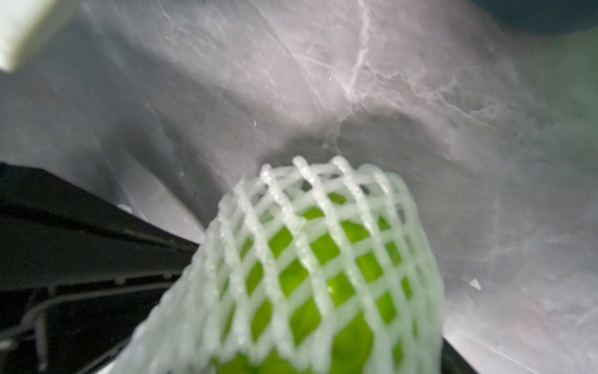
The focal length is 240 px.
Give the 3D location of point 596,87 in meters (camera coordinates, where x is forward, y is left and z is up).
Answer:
(0.095, -0.123, 0.038)

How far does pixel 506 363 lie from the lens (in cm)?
12.0

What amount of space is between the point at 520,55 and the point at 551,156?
43 mm

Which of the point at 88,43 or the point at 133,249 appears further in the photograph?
the point at 88,43

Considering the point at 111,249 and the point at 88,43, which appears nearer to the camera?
the point at 111,249

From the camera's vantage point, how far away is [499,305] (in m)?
0.115

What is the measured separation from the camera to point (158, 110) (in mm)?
115

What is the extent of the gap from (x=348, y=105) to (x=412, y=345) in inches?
3.35

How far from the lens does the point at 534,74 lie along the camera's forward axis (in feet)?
0.318

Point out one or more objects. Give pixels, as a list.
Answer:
- apple (311, 319)

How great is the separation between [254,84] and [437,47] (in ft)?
0.255

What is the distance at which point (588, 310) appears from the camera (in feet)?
0.365

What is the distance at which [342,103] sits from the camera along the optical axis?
10.6 cm

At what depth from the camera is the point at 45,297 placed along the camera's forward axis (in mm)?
67

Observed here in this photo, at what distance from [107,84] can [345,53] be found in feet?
0.353

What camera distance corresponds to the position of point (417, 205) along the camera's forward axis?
11.0cm

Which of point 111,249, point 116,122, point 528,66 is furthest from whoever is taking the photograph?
point 116,122

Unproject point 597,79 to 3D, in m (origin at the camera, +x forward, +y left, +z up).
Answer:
(0.095, -0.123, 0.041)
